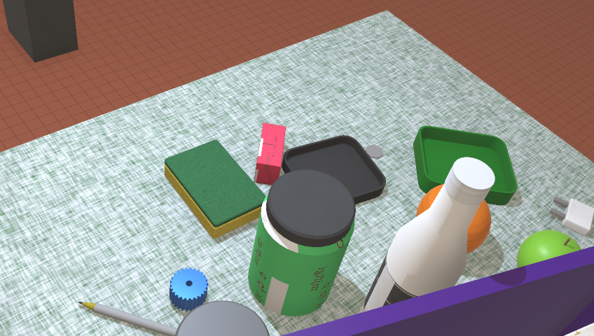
> Is distance camera to the tray near <339, 164> smaller than 50 cm? Answer in JSON.
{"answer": false}
> does the charger near <575, 215> sit further than 100 cm away from the lens
Answer in JSON.
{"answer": false}
> For this image, determine the depth of the point at <584, 298>. [cm] A rough figure will do. Answer in JSON.
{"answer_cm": 54}
